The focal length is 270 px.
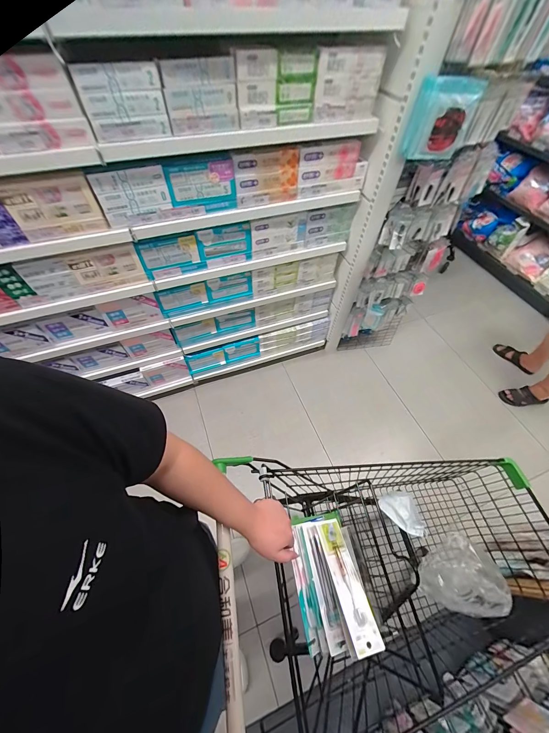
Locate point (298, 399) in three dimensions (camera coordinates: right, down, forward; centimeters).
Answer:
(13.6, 18.8, 153.4)

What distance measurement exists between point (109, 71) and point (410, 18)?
0.808 m

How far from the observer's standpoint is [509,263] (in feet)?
6.822

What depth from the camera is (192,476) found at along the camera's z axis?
45.0 centimetres

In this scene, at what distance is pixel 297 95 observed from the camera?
0.804m

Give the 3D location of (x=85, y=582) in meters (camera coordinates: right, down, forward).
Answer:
(-0.152, 0.172, 0.217)

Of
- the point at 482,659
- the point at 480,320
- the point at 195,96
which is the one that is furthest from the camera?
the point at 480,320

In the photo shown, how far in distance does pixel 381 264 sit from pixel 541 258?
1541 mm

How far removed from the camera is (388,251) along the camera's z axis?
4.094 feet

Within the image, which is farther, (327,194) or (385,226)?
(385,226)

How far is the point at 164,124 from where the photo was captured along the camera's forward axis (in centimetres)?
73.3

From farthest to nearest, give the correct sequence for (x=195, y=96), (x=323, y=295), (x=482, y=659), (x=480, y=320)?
(x=480, y=320), (x=323, y=295), (x=482, y=659), (x=195, y=96)

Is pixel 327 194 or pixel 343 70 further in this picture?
pixel 327 194

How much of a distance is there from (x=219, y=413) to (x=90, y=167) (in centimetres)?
114.9

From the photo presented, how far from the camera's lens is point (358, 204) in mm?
1122

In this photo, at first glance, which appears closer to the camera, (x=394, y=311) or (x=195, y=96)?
(x=195, y=96)

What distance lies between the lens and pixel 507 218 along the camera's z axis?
207.3 centimetres

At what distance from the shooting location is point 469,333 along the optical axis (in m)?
1.984

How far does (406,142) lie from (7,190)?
119.9 centimetres

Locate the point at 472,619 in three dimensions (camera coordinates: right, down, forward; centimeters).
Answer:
(52.2, 66.6, 71.6)

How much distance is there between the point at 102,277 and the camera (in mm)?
969

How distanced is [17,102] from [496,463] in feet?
4.838

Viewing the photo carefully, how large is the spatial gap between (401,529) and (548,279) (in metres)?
2.125
